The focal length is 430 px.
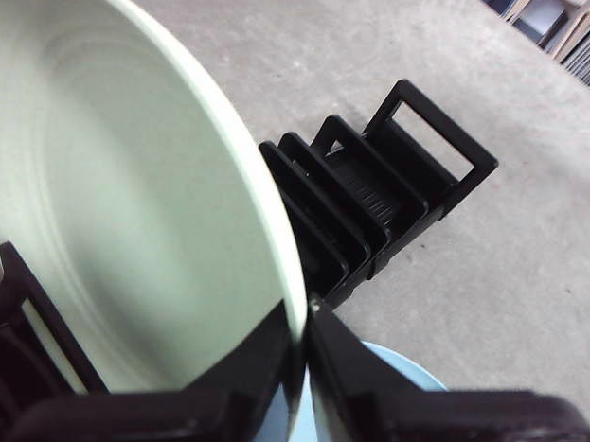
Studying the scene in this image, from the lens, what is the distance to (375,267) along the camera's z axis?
1.118 ft

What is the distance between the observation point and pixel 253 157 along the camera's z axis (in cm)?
9.6

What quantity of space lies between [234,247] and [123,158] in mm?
58

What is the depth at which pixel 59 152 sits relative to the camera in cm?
17.8

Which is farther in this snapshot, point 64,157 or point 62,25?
point 64,157

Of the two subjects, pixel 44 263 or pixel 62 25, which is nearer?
pixel 62 25

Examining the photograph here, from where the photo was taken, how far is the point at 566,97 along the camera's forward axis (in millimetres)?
730

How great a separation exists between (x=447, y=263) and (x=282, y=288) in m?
0.330

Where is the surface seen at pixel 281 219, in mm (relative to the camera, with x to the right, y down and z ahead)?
(-3, 0, 101)

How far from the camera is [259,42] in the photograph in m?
0.516

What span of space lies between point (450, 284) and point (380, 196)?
0.369 ft

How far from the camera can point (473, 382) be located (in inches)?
13.09

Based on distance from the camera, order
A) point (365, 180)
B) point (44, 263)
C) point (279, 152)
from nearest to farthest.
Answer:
point (44, 263)
point (279, 152)
point (365, 180)

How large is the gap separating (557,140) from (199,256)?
64.1cm

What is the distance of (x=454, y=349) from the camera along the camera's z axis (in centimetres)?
34.5

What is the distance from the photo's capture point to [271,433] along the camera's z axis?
0.089 meters

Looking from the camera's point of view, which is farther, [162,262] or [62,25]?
[162,262]

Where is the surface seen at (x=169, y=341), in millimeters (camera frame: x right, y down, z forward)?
(-50, 49, 174)

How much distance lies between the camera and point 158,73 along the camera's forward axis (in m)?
0.127

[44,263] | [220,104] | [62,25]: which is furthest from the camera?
[44,263]

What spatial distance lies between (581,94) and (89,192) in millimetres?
860

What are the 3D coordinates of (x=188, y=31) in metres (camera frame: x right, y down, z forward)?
(-0.118, -0.211, 0.484)

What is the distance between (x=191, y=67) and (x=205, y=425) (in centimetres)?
7.3
